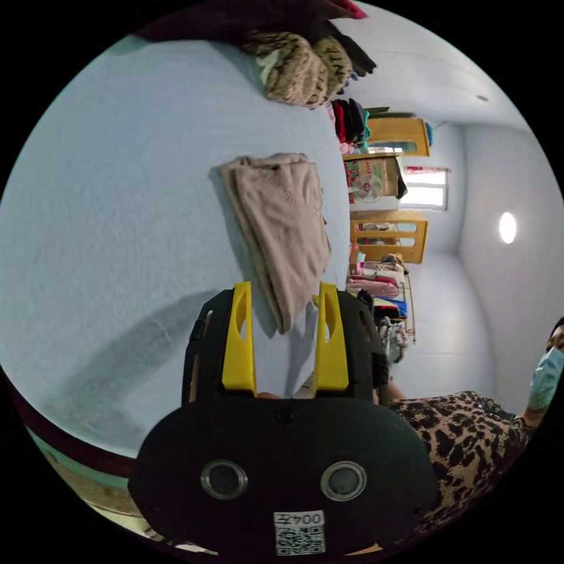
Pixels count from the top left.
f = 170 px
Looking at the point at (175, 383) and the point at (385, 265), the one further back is the point at (385, 265).
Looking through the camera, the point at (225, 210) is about 0.126 m away.
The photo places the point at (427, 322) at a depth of 2.074 m.
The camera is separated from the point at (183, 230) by 0.097 m.
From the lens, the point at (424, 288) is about 2.469 m away.
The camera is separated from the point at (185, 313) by 0.102 m.
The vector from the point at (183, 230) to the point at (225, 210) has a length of 0.044 m.
